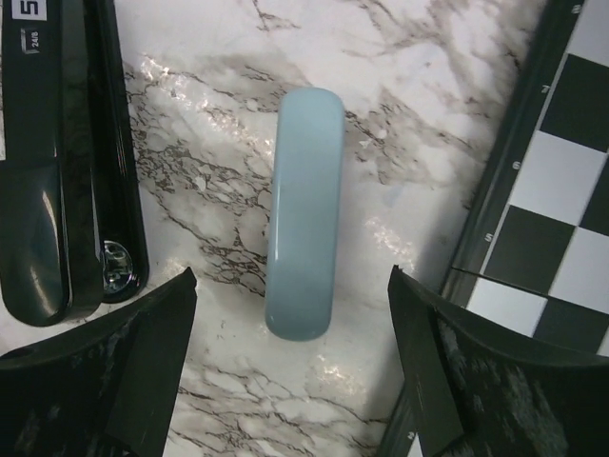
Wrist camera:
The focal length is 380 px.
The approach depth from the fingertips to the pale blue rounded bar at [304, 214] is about 2 centimetres.
